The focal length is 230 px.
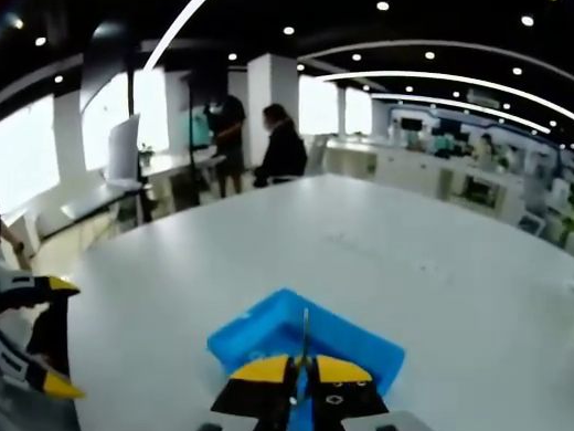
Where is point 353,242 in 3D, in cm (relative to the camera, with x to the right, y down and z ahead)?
(14.7, 5.8, 50.0)

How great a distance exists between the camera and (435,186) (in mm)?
2056

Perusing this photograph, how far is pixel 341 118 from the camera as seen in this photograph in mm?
5150

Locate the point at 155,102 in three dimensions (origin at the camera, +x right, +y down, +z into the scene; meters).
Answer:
(-2.220, -1.959, 3.172)

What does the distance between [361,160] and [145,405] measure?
12.254 ft

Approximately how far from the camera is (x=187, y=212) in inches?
28.28

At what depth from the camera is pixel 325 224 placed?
59.2 cm

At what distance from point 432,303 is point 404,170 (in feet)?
7.545

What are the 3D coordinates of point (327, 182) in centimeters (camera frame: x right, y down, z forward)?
(17.3, -14.2, 99.9)

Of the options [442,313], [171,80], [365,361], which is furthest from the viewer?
[171,80]

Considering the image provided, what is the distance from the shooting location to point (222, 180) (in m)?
2.371

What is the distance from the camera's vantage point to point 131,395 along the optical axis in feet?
0.544

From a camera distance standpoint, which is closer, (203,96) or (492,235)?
(492,235)

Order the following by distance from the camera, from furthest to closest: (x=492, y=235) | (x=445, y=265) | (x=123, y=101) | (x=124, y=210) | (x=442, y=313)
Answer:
1. (x=123, y=101)
2. (x=124, y=210)
3. (x=492, y=235)
4. (x=445, y=265)
5. (x=442, y=313)

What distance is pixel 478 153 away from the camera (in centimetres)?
331.1

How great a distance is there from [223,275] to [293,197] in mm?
469

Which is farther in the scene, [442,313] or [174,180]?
[174,180]

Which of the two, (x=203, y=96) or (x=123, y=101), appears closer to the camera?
(x=203, y=96)

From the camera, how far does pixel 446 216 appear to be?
65.2 cm

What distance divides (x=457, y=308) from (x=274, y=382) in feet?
1.178

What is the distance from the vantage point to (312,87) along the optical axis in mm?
4441

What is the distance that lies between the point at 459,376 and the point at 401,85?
598.2 centimetres

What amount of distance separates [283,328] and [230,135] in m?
2.349
